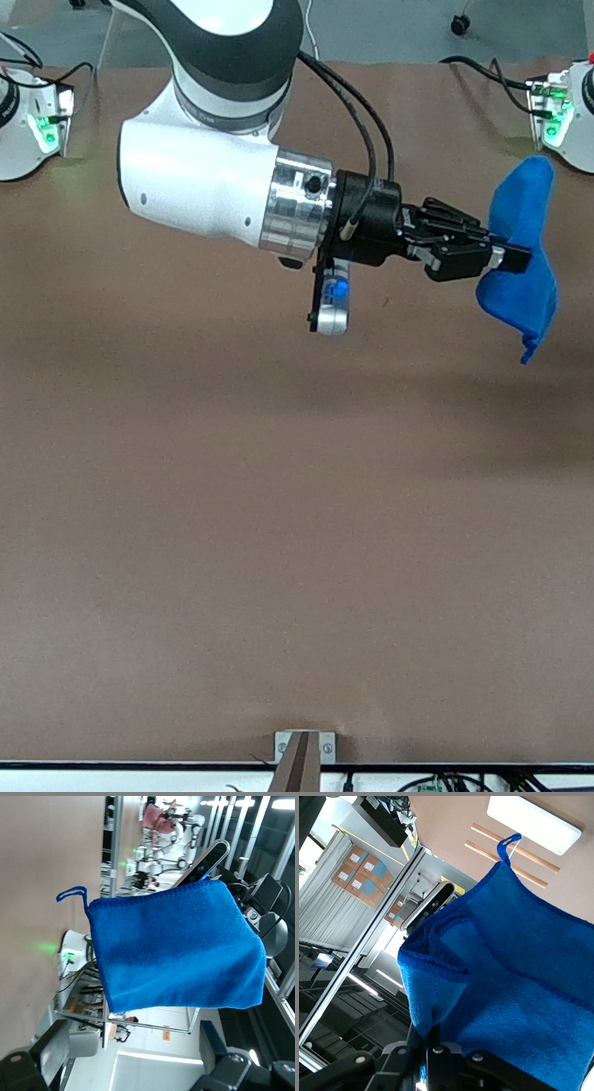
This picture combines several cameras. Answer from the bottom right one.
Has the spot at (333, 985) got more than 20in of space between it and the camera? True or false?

True

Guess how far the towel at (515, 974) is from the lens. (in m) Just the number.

0.176

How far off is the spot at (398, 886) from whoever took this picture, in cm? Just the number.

114.3

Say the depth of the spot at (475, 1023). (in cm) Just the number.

15.4

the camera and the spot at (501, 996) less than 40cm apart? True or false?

True

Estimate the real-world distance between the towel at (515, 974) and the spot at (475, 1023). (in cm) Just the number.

4.8

